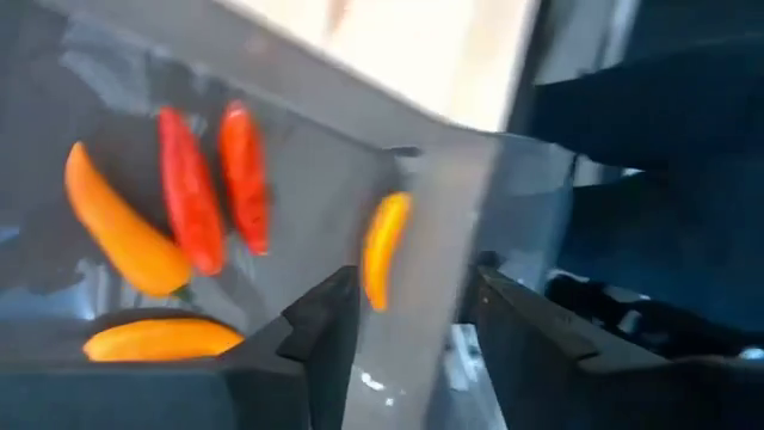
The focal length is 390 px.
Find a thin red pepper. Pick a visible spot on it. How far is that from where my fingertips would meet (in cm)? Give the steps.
Where the fingertips would meet: pixel (420, 285), depth ≈ 11.0 cm
Thin red pepper: pixel (189, 191), depth ≈ 13.5 cm
Forward = object depth - fingertip depth = 13.5 - 11.0 = 2.5 cm
Right of the fingertips ≈ -7.8 cm
Down from the fingertips ≈ -2.8 cm
Straight-line distance = √(forward² + right² + down²) = √(2.5² + (-7.8)² + (-2.8)²) = 8.7 cm
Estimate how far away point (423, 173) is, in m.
0.208
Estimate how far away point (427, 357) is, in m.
0.234
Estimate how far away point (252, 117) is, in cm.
15.4
